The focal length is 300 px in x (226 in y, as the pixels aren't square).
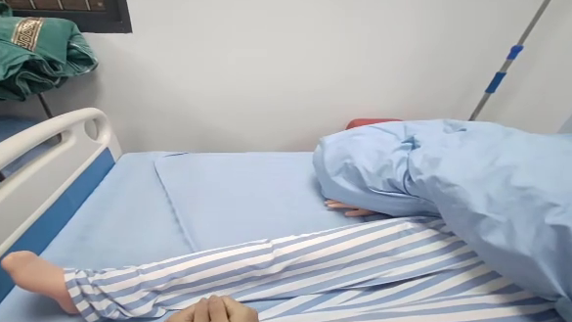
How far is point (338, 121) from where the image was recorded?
1574 mm

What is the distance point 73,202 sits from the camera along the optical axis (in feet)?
2.332

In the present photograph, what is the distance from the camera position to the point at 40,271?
1.406 ft

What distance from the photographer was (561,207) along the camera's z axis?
0.427 metres

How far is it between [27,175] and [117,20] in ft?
3.228

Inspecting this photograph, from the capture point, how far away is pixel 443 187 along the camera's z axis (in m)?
0.558

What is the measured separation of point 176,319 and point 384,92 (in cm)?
150.6

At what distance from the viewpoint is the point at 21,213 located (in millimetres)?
522

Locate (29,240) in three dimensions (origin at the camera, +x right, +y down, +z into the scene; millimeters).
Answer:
(-519, 212, 549)

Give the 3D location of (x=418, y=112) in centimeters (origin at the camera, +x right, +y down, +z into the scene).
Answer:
(61.9, -30.0, 153.8)

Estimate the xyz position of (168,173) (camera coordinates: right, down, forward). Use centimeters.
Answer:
(-37.6, 5.3, 93.2)

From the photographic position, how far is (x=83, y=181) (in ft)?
2.535

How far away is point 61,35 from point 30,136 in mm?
693

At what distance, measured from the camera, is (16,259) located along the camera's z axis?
401mm

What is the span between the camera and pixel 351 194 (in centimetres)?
77.5

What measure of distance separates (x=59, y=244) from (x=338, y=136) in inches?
29.12

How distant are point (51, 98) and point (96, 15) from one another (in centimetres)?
48.2

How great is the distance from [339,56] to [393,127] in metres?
0.816
